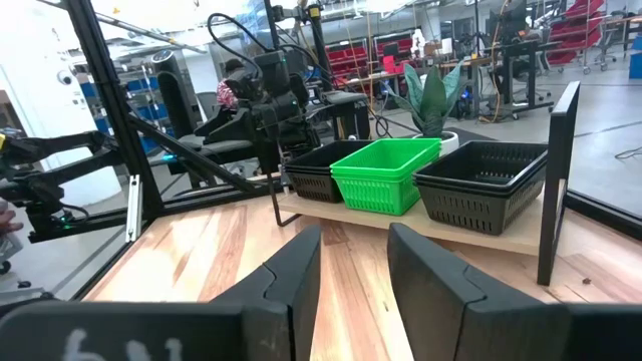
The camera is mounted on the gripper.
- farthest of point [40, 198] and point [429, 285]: Point [40, 198]
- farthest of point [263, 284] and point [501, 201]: Point [501, 201]
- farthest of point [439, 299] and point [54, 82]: Point [54, 82]
